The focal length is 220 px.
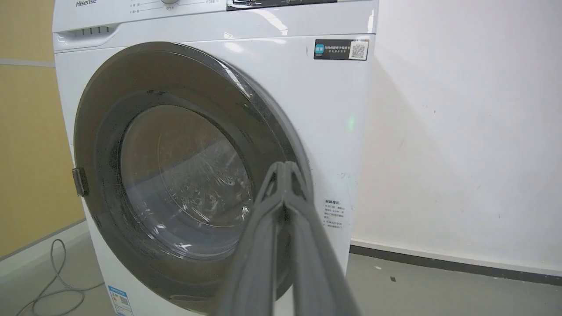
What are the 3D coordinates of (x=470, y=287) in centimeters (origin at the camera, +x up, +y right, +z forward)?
(-47.2, 69.0, 73.6)

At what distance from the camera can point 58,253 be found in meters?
0.867

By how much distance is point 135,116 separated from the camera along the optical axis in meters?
0.386

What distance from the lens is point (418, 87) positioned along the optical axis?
2.234 feet

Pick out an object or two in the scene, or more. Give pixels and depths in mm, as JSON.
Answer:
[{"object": "door", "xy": [175, 175], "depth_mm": 458}, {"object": "washing machine", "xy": [334, 109], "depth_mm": 289}]

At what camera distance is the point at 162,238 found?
46.0cm

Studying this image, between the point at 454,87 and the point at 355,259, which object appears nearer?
the point at 454,87

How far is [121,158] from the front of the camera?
0.430 metres

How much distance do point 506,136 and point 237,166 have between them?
0.853 meters

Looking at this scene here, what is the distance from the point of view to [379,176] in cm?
78.5

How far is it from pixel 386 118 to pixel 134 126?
0.722 meters

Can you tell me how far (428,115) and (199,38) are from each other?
0.718 meters

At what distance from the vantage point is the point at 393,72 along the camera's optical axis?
68.3 cm

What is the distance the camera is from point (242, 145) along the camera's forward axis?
1.032 feet

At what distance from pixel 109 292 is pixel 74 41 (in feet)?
2.054

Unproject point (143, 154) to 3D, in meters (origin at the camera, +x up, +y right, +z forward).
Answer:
(0.005, -0.284, 0.444)

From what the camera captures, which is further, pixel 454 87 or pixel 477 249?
pixel 477 249

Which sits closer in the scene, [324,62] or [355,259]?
[324,62]
